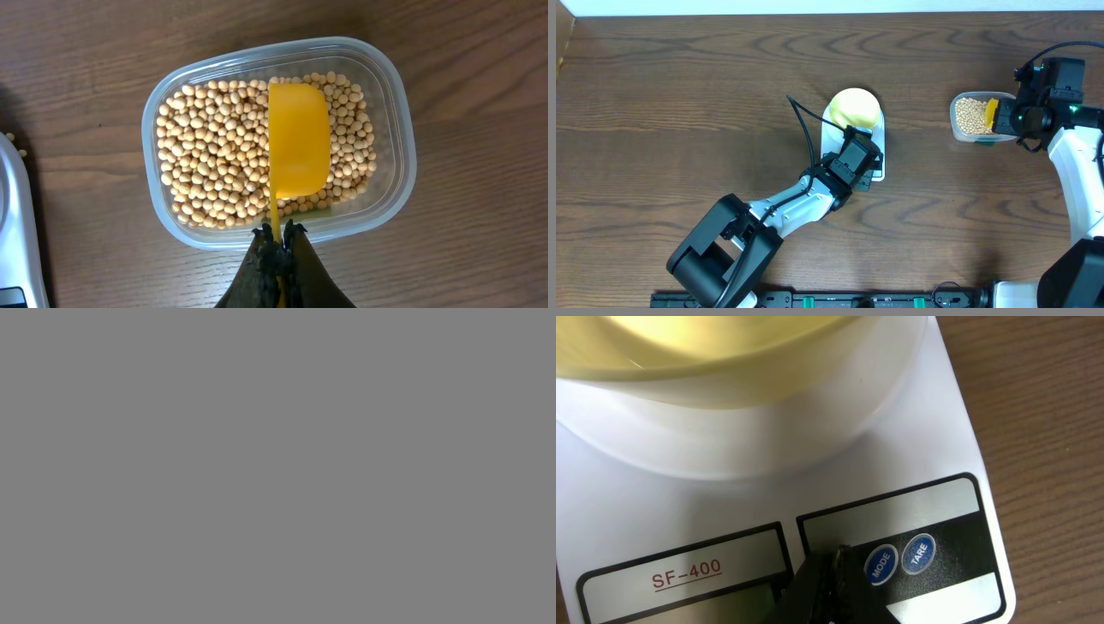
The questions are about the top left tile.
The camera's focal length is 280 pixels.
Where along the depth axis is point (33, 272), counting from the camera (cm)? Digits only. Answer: 24.1
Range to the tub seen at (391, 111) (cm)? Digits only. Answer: 16.1
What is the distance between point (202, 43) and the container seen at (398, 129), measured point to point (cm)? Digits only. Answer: 18.0
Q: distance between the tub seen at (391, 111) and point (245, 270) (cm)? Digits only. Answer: 12.9
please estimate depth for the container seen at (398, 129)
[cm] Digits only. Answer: 15.8
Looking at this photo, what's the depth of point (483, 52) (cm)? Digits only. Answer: 22.1
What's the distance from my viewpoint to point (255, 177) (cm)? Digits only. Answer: 17.8
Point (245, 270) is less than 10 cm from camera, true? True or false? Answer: true
